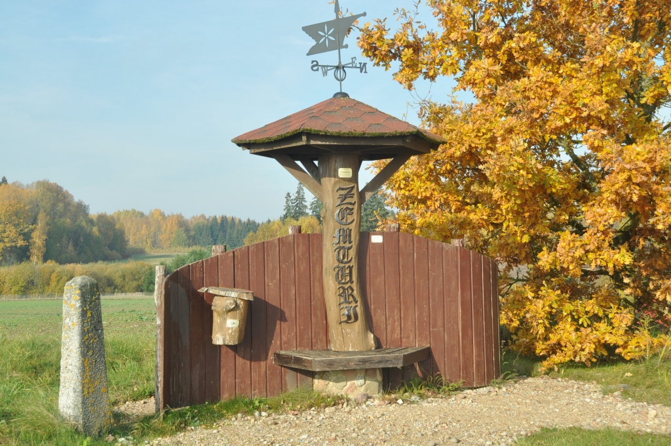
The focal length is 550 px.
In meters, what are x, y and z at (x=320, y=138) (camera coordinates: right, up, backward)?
(-0.16, 0.93, -6.08)

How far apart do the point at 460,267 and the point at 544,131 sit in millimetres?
2564

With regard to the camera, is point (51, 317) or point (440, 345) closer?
point (440, 345)

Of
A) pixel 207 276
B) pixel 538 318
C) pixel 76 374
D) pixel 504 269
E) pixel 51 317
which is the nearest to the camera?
pixel 76 374

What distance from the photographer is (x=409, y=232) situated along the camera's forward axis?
8969mm

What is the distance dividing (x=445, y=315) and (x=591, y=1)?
5392mm

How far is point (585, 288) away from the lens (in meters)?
8.47

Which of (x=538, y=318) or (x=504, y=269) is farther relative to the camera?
(x=504, y=269)

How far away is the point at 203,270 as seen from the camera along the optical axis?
620cm

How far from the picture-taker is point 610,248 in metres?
7.25

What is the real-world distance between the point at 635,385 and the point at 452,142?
4.02 meters

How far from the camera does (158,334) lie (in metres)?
5.82

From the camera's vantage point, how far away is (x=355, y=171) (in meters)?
6.52

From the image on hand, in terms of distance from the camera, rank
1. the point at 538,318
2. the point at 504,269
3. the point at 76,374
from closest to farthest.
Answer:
the point at 76,374 → the point at 538,318 → the point at 504,269

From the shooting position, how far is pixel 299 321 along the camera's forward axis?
6527mm

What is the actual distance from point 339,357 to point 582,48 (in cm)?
619

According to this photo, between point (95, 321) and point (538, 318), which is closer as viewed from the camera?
point (95, 321)

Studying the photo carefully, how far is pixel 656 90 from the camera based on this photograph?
25.2 feet

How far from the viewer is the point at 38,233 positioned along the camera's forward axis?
50375mm

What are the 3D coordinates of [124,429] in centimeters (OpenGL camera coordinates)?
(-200, -196, -525)

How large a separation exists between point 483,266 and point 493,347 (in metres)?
1.05

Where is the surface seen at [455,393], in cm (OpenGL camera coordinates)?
(144, -205, -665)

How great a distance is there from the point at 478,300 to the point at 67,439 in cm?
472
